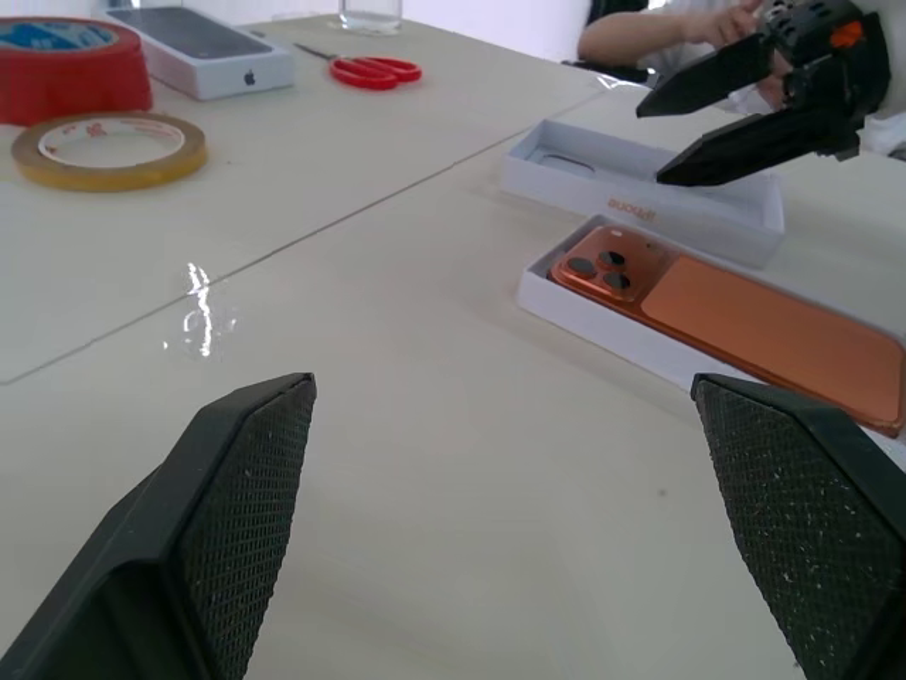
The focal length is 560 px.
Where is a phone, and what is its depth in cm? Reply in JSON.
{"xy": [787, 340], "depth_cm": 24.9}
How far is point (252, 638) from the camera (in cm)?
7.2
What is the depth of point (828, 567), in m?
0.066
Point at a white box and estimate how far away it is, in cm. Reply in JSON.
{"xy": [705, 225], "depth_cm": 34.4}
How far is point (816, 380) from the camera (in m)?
0.229
